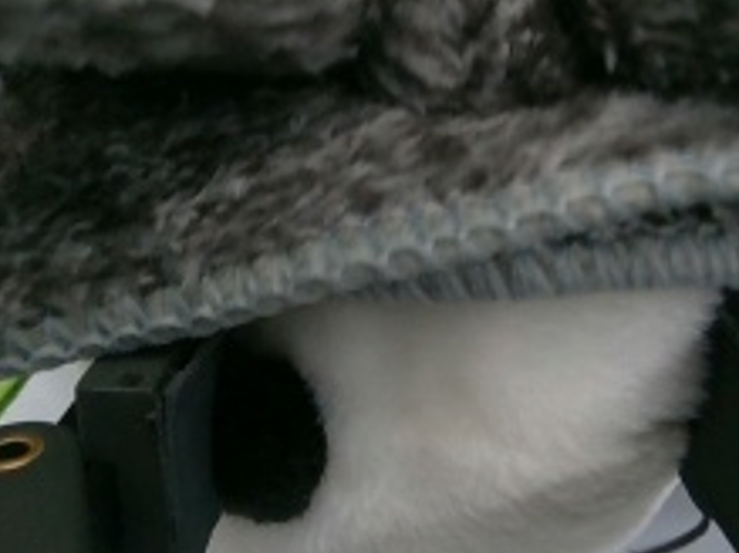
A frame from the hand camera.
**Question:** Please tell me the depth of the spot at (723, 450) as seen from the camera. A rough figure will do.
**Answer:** ~7 cm

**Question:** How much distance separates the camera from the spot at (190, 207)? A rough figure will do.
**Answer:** ~8 cm

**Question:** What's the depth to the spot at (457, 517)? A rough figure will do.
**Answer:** ~8 cm

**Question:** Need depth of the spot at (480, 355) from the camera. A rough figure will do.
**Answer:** ~8 cm

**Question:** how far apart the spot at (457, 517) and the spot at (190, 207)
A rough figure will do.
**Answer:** ~4 cm

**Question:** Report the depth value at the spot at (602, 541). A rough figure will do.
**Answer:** ~8 cm

